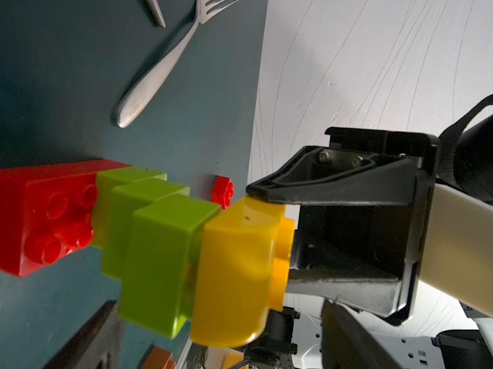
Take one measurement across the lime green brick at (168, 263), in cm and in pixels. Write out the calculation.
Real size ≈ 2.1 cm
Edge pixels: (127, 252), (195, 271)
Size in the image = √((195 - 127)² + (271 - 252)²) = 71 px
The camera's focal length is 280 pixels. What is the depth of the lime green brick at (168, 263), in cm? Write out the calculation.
Depth = focal length × real size / size in the image = 280 × 2.1 / 71 = 8.3 cm
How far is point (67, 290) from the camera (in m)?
0.142
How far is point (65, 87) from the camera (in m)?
0.121
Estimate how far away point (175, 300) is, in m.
0.079
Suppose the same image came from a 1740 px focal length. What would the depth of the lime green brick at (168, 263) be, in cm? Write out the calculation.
Depth = focal length × real size / size in the image = 1740 × 2.1 / 71 = 51.5 cm
